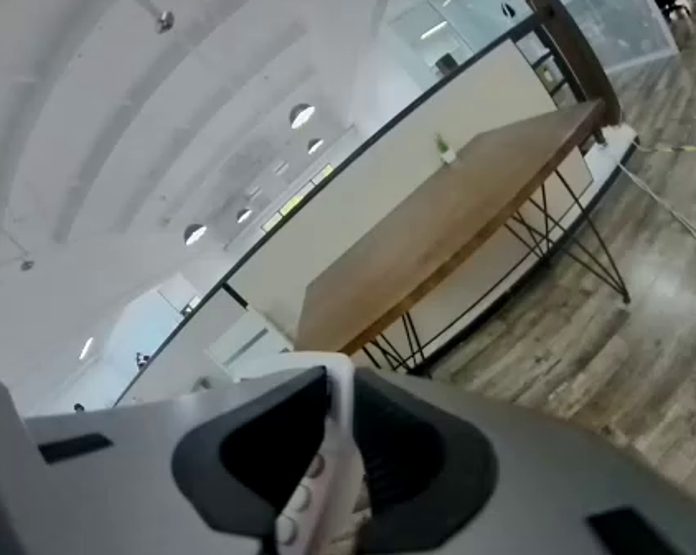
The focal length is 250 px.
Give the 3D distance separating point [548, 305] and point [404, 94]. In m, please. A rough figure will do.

3.95 meters

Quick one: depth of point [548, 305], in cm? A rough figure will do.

95 centimeters

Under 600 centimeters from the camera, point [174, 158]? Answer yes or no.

yes

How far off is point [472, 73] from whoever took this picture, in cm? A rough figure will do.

79 centimeters

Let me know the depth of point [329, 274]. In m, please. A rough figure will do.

0.95 meters

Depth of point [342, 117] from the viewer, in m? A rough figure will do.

5.01 meters

